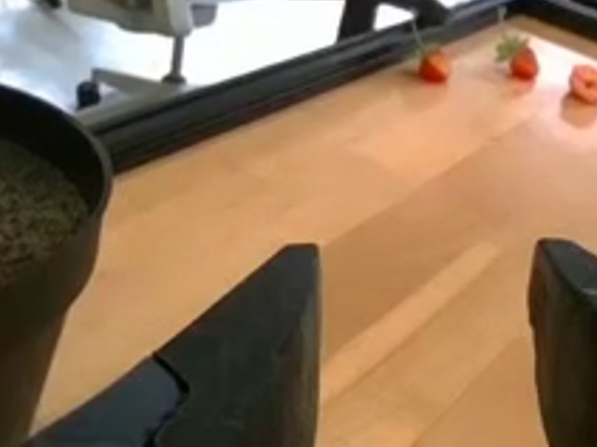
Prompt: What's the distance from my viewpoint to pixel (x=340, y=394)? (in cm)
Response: 35.2 cm.

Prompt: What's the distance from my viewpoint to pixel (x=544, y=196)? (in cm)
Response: 51.4 cm.

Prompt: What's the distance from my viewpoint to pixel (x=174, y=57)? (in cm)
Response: 217.2 cm.

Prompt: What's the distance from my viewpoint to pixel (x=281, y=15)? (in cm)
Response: 249.8 cm.

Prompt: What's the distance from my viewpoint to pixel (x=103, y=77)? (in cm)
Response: 242.8 cm.

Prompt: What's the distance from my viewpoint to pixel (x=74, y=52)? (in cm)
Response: 268.1 cm.

